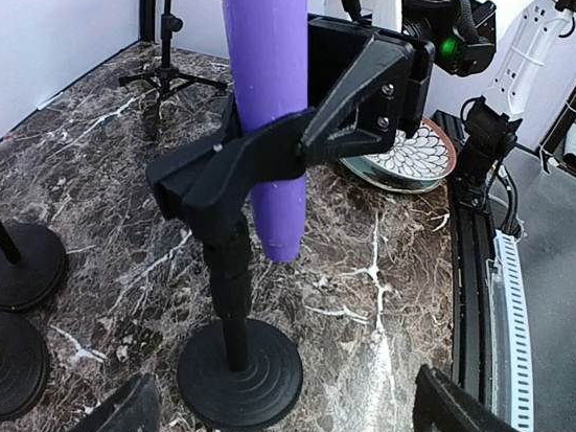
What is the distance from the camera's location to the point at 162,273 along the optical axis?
0.36m

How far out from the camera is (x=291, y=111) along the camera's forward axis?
15.0 cm

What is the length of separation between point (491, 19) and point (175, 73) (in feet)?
1.53

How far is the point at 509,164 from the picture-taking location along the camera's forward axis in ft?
2.15

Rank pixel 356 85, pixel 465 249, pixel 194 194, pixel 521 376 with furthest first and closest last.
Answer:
pixel 465 249 > pixel 521 376 > pixel 356 85 > pixel 194 194

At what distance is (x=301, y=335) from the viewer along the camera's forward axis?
1.145ft

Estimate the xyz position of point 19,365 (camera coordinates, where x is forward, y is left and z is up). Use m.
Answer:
(0.245, 0.244, -0.140)

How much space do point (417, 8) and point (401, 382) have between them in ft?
1.14

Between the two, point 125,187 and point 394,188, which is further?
point 394,188

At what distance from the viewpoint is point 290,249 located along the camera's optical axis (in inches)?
8.73

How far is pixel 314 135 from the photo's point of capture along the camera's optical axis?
0.508 feet

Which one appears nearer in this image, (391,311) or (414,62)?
(414,62)

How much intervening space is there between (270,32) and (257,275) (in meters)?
0.29

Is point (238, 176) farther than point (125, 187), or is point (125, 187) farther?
point (125, 187)

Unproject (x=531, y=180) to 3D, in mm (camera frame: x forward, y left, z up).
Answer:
(635, -514, 70)

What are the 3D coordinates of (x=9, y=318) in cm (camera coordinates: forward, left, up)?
(27.0, 27.3, -10.4)

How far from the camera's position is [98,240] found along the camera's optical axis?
372 mm

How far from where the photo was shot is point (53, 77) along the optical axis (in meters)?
0.54

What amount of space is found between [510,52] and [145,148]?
1.798 feet

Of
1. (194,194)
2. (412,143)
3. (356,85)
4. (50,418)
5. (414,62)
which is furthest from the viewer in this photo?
(412,143)

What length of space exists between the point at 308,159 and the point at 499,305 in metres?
0.40

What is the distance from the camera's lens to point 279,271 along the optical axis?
0.40m

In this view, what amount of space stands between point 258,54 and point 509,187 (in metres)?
0.59
